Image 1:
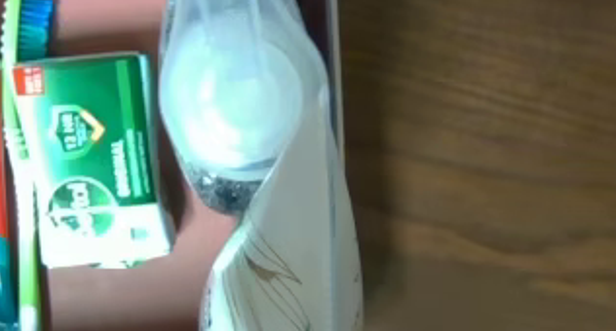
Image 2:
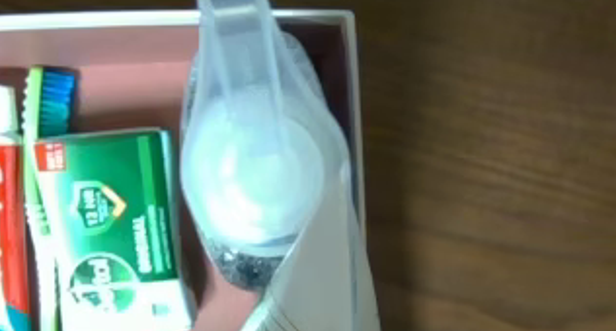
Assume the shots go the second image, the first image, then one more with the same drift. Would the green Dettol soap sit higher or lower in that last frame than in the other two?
higher
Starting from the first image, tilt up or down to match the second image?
up
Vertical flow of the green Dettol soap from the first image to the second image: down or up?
down
